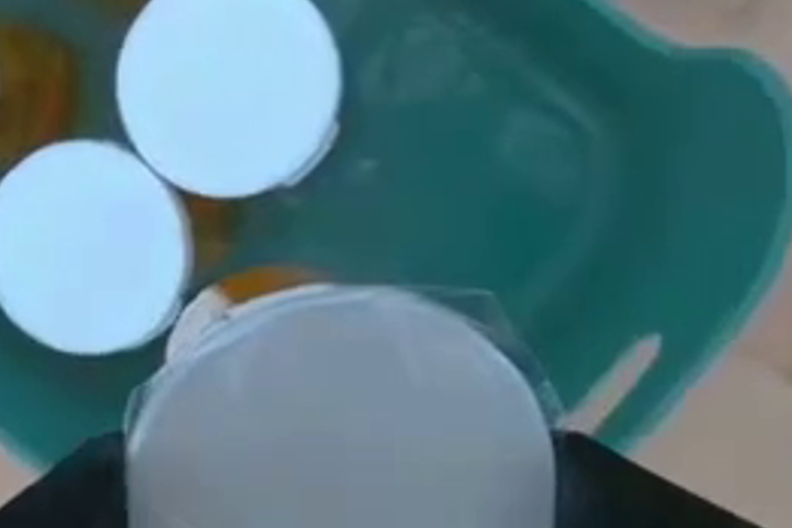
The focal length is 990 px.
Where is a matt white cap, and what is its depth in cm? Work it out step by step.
Position in the image: (83, 229)
Edges: (88, 141), (88, 353)
Size in the image = 353 - 141 = 212 px
Physical size ≈ 4.4 cm
Distance = focal length × physical size / size in the image = 990 × 4.4 / 212 = 20.5 cm
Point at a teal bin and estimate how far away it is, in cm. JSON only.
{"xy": [562, 168], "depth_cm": 24.9}
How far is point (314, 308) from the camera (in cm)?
9.6
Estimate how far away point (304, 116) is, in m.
0.190
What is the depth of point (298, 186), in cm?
26.1
